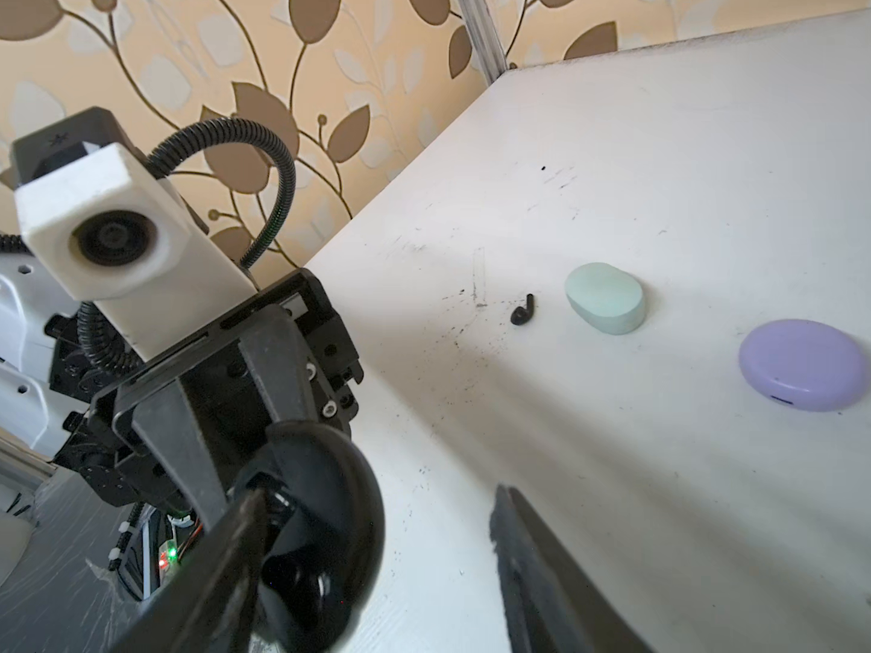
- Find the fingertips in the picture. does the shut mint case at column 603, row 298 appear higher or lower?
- Higher.
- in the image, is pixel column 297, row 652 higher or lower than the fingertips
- Lower.
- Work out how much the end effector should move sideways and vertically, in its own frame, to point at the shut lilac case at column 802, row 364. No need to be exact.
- Right 0.23m; down 0.05m.
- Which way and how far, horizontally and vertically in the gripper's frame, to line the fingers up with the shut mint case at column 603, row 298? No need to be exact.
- Right 0.17m; down 0.06m.
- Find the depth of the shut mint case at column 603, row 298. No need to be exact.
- About 0.30m.
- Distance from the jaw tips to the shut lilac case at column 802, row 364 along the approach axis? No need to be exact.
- About 0.11m.
